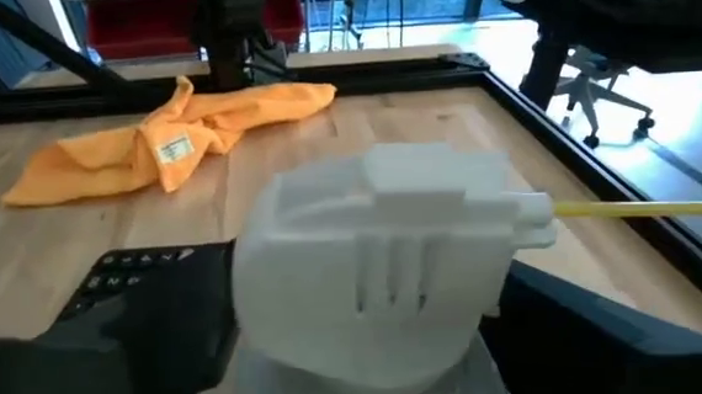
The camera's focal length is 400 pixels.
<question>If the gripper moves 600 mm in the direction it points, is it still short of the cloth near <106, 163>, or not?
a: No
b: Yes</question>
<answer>a</answer>
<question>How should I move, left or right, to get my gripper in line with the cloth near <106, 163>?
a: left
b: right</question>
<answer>a</answer>
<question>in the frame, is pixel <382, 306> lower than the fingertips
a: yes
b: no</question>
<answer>a</answer>
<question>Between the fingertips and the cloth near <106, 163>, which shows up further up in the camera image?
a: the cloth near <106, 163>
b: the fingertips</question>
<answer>a</answer>
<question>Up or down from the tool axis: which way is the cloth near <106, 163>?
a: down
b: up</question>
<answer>a</answer>
